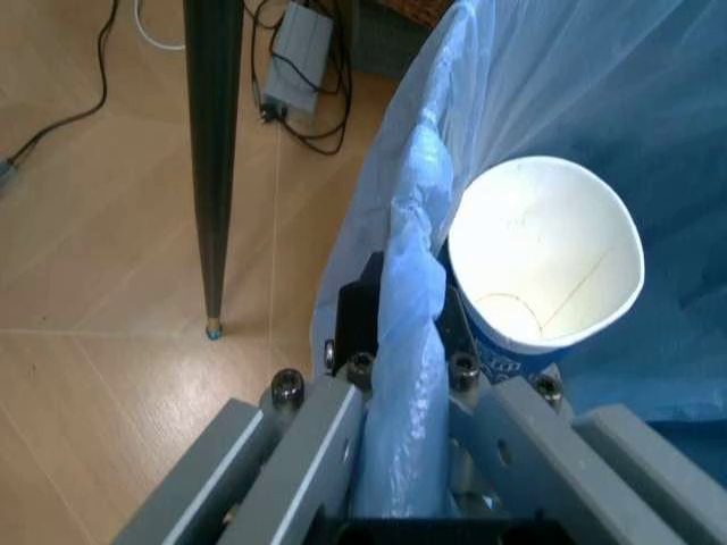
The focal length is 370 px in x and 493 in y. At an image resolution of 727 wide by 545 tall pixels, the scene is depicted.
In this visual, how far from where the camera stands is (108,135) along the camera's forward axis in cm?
85.0

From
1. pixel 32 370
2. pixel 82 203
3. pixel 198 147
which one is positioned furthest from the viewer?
pixel 82 203

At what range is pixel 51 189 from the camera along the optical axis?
2.600 ft

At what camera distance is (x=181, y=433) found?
0.738 m

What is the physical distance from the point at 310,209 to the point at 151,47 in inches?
20.31

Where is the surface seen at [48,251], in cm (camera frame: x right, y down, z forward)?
(-66.5, -2.9, 76.1)

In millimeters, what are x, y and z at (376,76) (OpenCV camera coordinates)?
(35, -429, 1085)

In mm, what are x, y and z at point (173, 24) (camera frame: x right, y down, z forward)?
(-506, -487, 963)

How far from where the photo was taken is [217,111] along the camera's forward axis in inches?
13.70

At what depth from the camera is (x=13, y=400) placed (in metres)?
0.686

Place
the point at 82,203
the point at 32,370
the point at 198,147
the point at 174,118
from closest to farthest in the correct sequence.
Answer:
the point at 198,147
the point at 32,370
the point at 82,203
the point at 174,118

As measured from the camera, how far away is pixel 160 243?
82.1 centimetres

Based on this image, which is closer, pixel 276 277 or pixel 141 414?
pixel 141 414

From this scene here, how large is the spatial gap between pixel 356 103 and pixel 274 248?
0.402m

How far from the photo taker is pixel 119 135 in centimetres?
85.7

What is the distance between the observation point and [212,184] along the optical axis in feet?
1.379

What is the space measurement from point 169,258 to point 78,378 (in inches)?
9.66

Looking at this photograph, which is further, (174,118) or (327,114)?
(327,114)

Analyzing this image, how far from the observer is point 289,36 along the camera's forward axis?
0.990 metres

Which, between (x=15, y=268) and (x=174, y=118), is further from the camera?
(x=174, y=118)

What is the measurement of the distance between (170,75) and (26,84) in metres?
0.303

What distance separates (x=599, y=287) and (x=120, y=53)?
1105 mm

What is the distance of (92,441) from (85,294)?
0.738 ft
